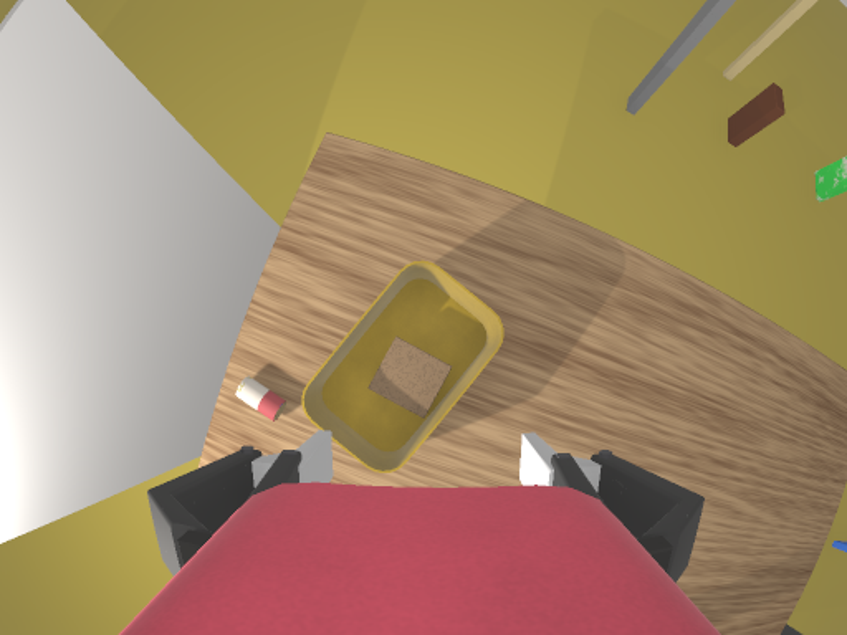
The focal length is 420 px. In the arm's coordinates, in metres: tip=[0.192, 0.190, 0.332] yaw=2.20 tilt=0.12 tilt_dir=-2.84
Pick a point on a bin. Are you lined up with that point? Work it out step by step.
Bin: pixel (422, 326)
Spot straight below the gripper: (418, 398)
Gap right in the picture ≈ 0.004 m
Gap up in the picture ≈ 0.072 m
Picture right, in the arm's axes = (cos(yaw), sin(yaw)) = (cos(2.20), sin(2.20)) = (-0.589, 0.808)
Picture up, in the arm's axes = (-sin(yaw), cos(yaw)) = (-0.808, -0.589)
Move = gap right × picture right + gap up × picture up = 0.004 × (-0.589, 0.808) + 0.072 × (-0.808, -0.589) = (-0.061, -0.039) m
New position = tip + move = (0.192, 0.190) + (-0.061, -0.039) = (0.131, 0.151) m
Distance to move = √((-0.061)² + (-0.039)²) = 0.072 m
Lined up (within 0.02 m)? 0.072 ≥ 0.02, so no
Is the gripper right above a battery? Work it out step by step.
Battery: pixel (260, 399)
Spot straight below the gripper: (418, 398)
Gap right in the picture ≈ -0.162 m
Gap up in the picture ≈ -0.007 m
Picture right, in the arm's axes = (cos(yaw), sin(yaw)) = (cos(2.20), sin(2.20)) = (-0.589, 0.808)
Picture up, in the arm's axes = (-sin(yaw), cos(yaw)) = (-0.808, -0.589)
Move = gap right × picture right + gap up × picture up = -0.162 × (-0.589, 0.808) + (-0.007) × (-0.808, -0.589) = (0.101, -0.127) m
New position = tip + move = (0.192, 0.190) + (0.101, -0.127) = (0.293, 0.063) m
Distance to move = √(0.101² + (-0.127)²) = 0.162 m
Lined up (within 0.02 m)? 0.162 ≥ 0.02, so no
